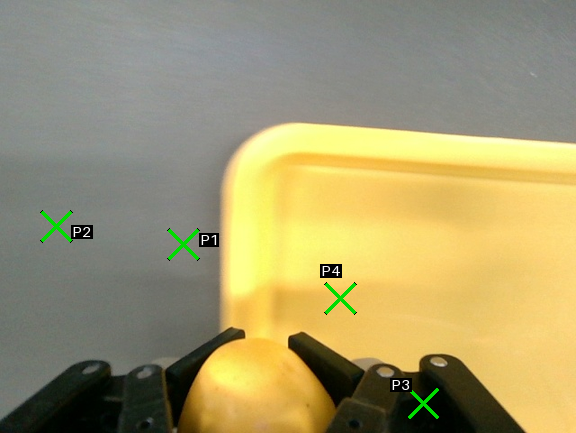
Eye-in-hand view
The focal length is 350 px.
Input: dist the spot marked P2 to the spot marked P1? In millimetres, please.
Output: Roughly 81 mm in a straight line.
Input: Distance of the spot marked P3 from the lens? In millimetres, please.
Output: Approximately 97 mm.
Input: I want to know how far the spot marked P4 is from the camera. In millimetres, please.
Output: About 218 mm from the camera.
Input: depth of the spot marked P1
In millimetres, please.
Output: The spot marked P1 sits about 218 mm away.
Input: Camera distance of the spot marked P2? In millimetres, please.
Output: The depth is 218 mm.
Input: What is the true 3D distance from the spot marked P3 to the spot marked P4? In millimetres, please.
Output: They're about 121 mm apart.
